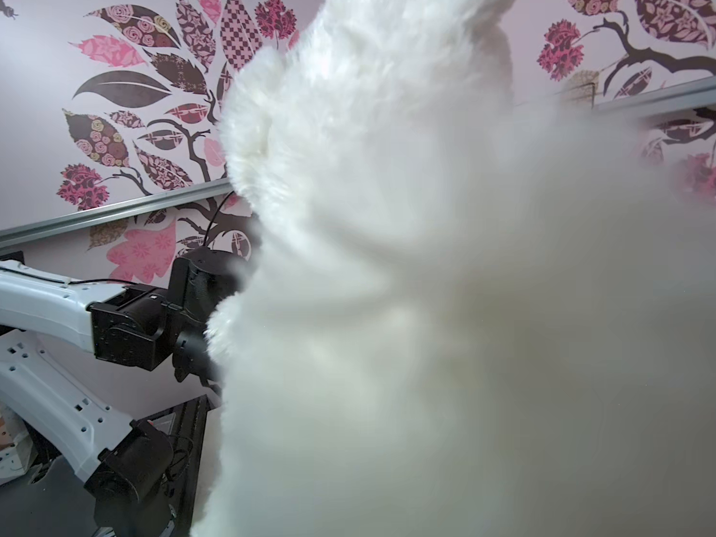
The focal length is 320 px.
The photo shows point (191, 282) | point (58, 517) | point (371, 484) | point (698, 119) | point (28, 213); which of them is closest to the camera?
point (371, 484)

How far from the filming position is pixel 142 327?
327 mm

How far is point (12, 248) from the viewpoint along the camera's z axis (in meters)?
0.588

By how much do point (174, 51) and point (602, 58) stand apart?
783 mm

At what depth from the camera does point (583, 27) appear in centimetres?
53.3

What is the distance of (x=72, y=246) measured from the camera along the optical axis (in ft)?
2.047

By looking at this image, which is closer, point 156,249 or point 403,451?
point 403,451

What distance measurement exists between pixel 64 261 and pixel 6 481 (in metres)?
0.402

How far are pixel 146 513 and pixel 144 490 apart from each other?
37 mm

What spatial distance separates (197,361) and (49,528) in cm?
46.7

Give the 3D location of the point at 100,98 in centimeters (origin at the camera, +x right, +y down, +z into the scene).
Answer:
(-49.8, -30.9, 59.0)

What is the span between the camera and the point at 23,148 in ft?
1.850

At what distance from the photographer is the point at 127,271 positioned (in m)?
0.666

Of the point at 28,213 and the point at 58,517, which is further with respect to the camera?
the point at 28,213

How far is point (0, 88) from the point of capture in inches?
21.12

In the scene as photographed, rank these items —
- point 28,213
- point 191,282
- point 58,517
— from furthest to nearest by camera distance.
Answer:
point 28,213
point 58,517
point 191,282

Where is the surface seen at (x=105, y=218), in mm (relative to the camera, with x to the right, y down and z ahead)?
(-497, -92, 616)

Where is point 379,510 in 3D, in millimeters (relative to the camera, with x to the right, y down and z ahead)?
(4, 42, 63)

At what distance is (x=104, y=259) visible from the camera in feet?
2.124

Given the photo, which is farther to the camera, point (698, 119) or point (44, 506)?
point (44, 506)

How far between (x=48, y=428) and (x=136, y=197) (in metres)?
0.409

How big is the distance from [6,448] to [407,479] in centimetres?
91.1

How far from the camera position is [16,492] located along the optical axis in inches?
23.38
